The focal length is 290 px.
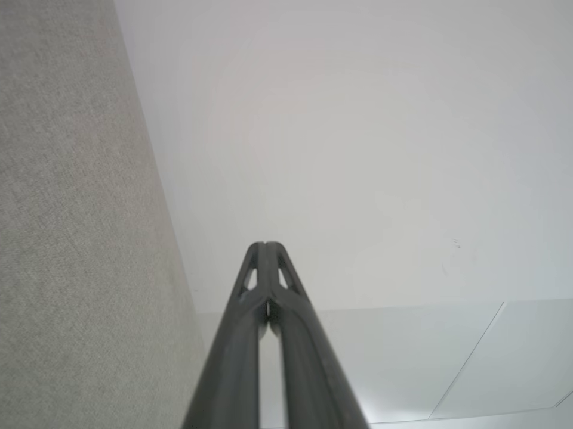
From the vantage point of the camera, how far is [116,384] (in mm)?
250

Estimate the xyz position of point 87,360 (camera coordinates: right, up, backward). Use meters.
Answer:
(-0.152, -0.112, -0.211)

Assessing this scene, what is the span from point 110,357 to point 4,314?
118mm

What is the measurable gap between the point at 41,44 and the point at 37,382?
0.724ft

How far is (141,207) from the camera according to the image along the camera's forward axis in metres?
0.32

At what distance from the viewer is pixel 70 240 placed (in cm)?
19.8

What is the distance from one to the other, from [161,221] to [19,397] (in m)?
0.26

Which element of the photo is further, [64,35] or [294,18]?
[294,18]

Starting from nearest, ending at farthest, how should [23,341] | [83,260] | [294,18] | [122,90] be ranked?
[23,341]
[83,260]
[122,90]
[294,18]

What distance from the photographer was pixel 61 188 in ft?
0.63

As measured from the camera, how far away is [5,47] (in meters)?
0.15

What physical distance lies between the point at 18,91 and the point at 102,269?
0.14m

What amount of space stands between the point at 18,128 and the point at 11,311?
0.349ft

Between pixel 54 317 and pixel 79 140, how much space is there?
131mm

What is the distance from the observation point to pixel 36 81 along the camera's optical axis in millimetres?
170

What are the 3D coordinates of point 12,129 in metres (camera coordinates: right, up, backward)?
(-0.158, 0.049, -0.152)

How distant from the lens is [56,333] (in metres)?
0.18

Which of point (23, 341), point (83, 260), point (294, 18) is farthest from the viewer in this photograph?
point (294, 18)

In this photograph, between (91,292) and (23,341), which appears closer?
(23,341)

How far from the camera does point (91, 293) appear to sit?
21.9 centimetres

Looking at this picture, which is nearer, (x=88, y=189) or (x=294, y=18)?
(x=88, y=189)

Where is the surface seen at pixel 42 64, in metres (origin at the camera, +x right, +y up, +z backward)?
(-0.164, 0.102, -0.177)

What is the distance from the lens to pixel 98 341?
0.739ft
